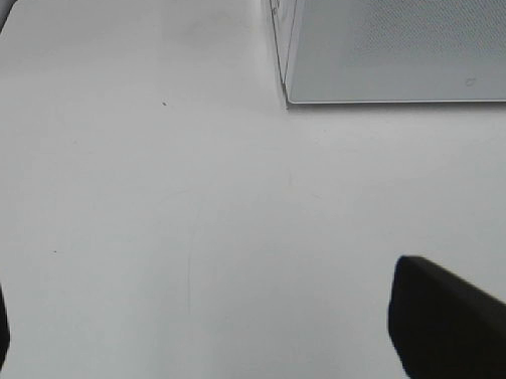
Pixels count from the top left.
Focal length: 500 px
Operator question: how far should I jog the arm left/right and up/down to center on the microwave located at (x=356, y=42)?
[A] 0.148 m to the right, 0.048 m up
[B] 0.148 m to the left, 0.048 m up
[C] 0.148 m to the right, 0.048 m down
[D] 0.148 m to the left, 0.048 m down
Answer: [A]
The microwave — how far ahead of the fingertips along the approach axis?
[A] 0.374 m
[B] 0.185 m
Answer: [A]
